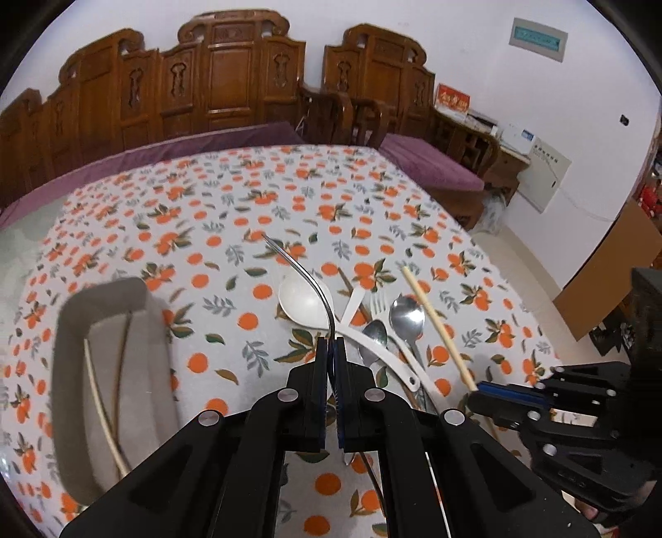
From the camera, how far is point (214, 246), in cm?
Maybe 31.0cm.
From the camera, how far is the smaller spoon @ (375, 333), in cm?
Maybe 24.4cm.
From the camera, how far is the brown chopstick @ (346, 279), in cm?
Maybe 30.8cm.
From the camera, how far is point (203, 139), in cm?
Maybe 83.5cm.
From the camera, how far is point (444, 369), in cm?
Maybe 24.6cm.
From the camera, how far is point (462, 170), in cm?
Maybe 99.1cm.
